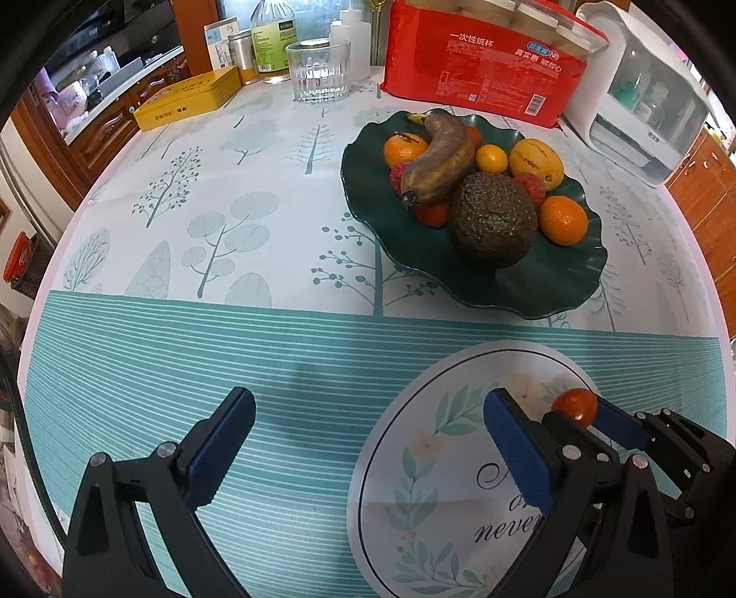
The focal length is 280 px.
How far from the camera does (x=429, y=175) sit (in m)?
0.15

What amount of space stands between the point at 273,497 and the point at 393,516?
6.8 cm

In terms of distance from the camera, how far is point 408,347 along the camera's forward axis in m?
0.17

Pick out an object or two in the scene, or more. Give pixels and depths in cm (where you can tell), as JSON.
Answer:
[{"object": "round table", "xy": [193, 207], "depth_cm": 21.4}, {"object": "yellow flat box", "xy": [189, 98]}, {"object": "browned banana", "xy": [442, 161], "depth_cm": 15.4}, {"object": "small red tomato", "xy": [574, 406], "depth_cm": 12.1}, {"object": "bright orange", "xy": [564, 220], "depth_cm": 17.6}, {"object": "ribbed clear glass tumbler", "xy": [319, 70]}]

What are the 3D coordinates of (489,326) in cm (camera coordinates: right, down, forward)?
(8.1, 1.0, 17.5)

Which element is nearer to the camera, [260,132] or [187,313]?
[187,313]

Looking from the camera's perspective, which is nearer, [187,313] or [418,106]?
[187,313]

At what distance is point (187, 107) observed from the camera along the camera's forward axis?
28.8 centimetres

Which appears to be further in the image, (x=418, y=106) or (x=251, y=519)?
(x=418, y=106)

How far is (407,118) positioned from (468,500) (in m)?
0.32

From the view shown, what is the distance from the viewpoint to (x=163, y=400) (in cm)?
14.7

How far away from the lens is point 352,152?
205mm

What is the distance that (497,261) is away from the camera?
15.9 centimetres

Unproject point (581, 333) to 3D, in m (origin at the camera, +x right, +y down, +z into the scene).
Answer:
(0.168, 0.017, 0.174)

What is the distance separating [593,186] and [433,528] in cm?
41.2

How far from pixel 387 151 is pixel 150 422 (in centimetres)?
27.2

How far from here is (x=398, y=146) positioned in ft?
0.65

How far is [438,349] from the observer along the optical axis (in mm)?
168
